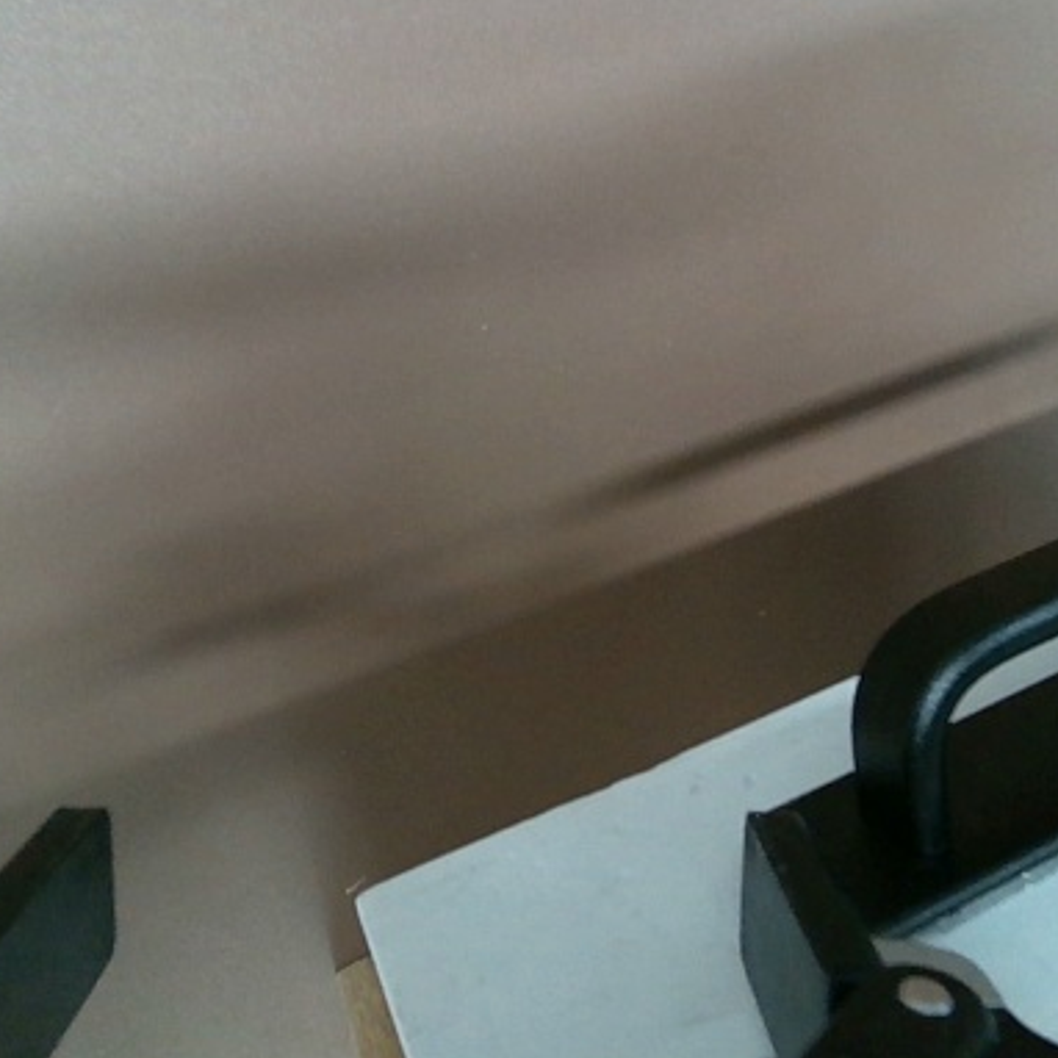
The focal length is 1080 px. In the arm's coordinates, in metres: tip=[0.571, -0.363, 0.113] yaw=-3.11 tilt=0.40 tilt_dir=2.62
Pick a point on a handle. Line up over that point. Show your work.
Handle: pixel (992, 619)
Spot straight below the gripper: (293, 545)
Error right in the image ≈ 0.081 m
Error up in the image ≈ 0.032 m (measured parallel to the ground, though from here the point appears below the landing spot)
Image right, in the arm's axes = (cos(yaw), sin(yaw)) = (cos(-3.11), sin(-3.11)) = (-1.000, -0.032)
Image up, in the arm's axes = (-sin(yaw), cos(yaw)) = (0.032, -1.000)
Move = error right * image right + error up * image up = 0.081 * (-1.000, -0.032) + 0.032 * (0.032, -1.000) = (-0.080, -0.035) m
Target = tip + move = (0.571, -0.363) + (-0.080, -0.035) = (0.491, -0.398) m
Length of the move = sqrt((-0.080)^2 + (-0.035)^2) = 0.087 m
Lined up already (within 0.02 m)? 0.087 >= 0.02, so no
